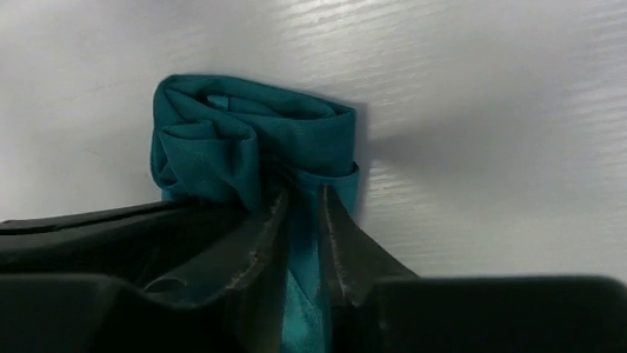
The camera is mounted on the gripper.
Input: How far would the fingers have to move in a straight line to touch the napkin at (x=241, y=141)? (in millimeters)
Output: 30 mm
